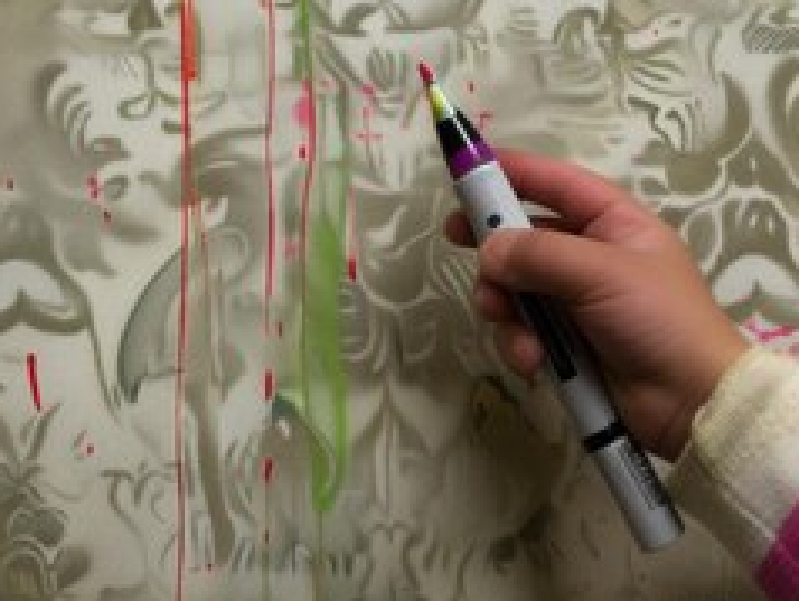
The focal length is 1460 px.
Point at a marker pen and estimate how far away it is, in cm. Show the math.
Position in the image: (555, 334)
Opposite edges: (421, 65), (663, 545)
Size in pixels = sqrt((663 - 421)^2 + (545 - 65)^2) = 538 px
Actual size: about 14.0 cm
Depth = focal length * actual size / size in pixels = 1460 * 14.0 / 538 = 38.0 cm
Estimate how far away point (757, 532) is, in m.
0.357
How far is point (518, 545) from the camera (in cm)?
41.6
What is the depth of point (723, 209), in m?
0.419
